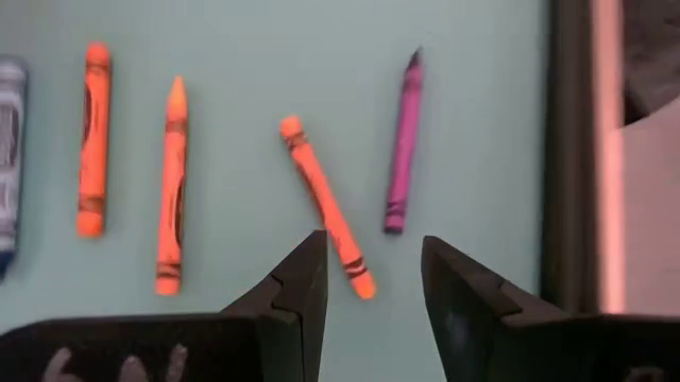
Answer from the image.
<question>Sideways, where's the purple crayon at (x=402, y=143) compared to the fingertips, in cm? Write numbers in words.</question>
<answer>right two centimetres</answer>
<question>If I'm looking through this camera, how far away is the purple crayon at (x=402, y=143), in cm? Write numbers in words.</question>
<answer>sixteen centimetres</answer>
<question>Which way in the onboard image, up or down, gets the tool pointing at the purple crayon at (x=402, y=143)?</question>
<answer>up</answer>
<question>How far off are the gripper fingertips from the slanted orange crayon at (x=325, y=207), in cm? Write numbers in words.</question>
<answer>five centimetres</answer>
